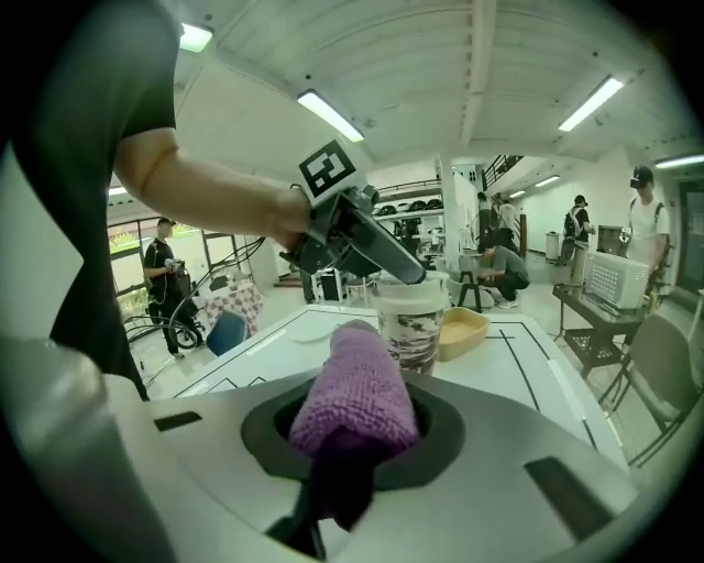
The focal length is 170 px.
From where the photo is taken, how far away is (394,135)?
8.204 ft

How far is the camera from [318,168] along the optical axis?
0.16 m

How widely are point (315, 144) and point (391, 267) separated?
362.0 cm

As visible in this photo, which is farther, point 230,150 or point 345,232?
point 230,150

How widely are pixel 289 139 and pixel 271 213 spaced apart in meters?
3.32

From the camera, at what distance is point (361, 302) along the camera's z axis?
2986mm

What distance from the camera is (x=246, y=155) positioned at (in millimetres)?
2338

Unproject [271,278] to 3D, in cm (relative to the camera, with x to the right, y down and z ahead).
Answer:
(-274.8, -20.2, 516.4)

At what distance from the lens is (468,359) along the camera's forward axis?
29.5cm

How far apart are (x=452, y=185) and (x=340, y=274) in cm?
284.1

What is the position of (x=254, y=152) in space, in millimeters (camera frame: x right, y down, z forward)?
(-1841, -2455, 2316)

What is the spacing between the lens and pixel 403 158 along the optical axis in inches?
123.64

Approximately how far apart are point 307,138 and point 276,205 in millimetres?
3323

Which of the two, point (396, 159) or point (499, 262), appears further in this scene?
point (396, 159)

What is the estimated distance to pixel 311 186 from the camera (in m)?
0.17

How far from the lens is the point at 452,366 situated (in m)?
0.29

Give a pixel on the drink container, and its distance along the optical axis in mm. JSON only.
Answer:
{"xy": [416, 324], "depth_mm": 174}

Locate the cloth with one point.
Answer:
[358,385]

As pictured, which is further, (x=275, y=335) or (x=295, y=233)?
(x=275, y=335)
